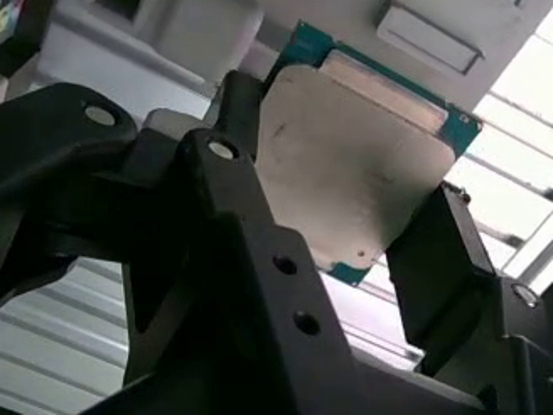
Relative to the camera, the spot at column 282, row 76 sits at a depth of 13.6 centimetres.
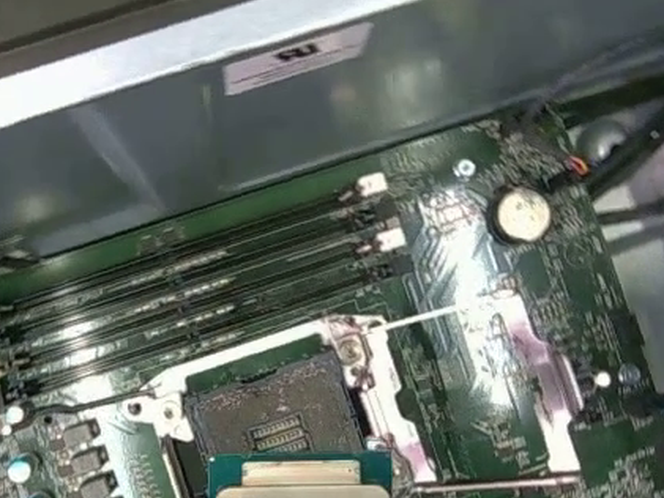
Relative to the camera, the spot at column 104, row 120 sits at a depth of 12.1 centimetres.
